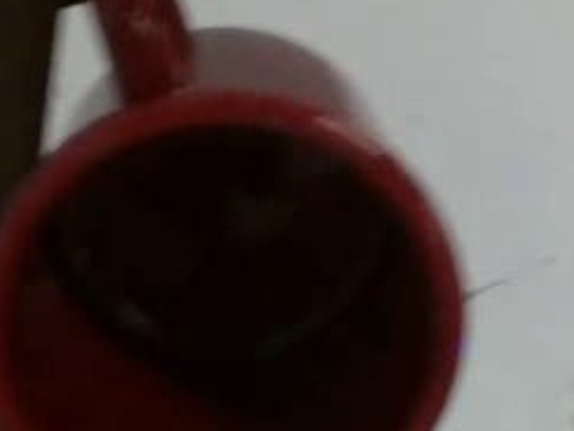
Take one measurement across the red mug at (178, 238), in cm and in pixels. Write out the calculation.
Actual size ≈ 9.5 cm
Endpoints: (20, 189), (462, 328)
Size in pixels = √((462 − 20)² + (328 − 189)²) = 463 px
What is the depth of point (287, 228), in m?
0.37
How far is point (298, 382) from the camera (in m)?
0.36
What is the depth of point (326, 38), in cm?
66.1
